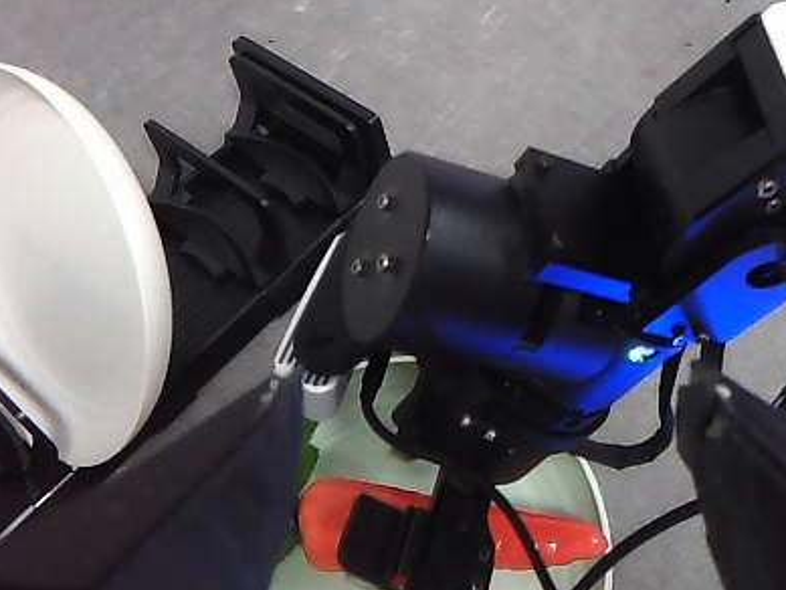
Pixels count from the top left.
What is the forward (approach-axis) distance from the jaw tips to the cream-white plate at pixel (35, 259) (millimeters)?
328
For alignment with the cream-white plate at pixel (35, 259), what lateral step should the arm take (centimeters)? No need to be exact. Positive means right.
-24
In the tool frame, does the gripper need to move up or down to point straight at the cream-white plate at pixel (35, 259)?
down
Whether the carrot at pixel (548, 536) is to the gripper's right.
Yes
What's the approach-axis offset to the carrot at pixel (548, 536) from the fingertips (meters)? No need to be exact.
0.22
